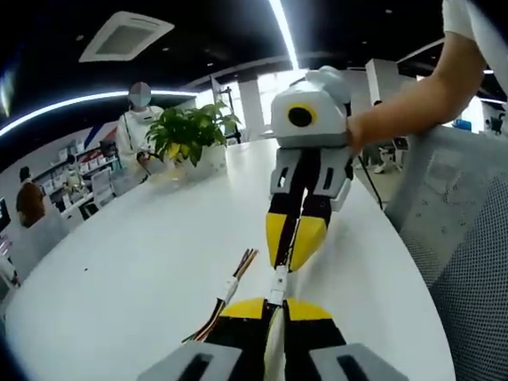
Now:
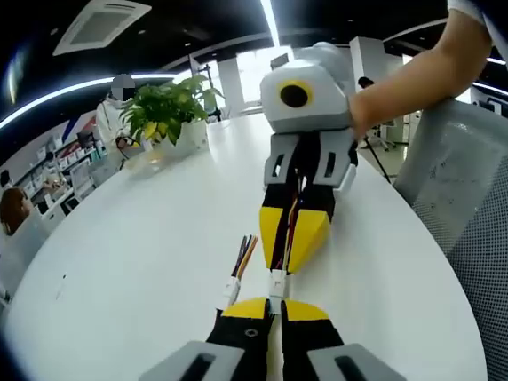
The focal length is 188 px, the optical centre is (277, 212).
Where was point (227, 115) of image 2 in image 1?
[247, 138]
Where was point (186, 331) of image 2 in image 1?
[192, 314]
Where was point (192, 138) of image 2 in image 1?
[211, 161]
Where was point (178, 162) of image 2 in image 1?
[197, 182]
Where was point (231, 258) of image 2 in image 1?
[235, 264]
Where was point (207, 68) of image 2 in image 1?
[228, 91]
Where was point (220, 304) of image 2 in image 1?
[221, 295]
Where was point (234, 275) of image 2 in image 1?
[234, 276]
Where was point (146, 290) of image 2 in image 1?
[162, 284]
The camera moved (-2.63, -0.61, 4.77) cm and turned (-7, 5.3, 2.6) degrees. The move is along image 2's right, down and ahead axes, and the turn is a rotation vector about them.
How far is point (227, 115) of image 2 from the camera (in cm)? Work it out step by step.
In image 1: (247, 138)
Lens distortion: too large to triangulate
Depth: about 479.0 cm
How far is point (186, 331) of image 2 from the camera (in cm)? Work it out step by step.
In image 1: (192, 314)
Lens distortion: too large to triangulate
Depth: about 12.0 cm
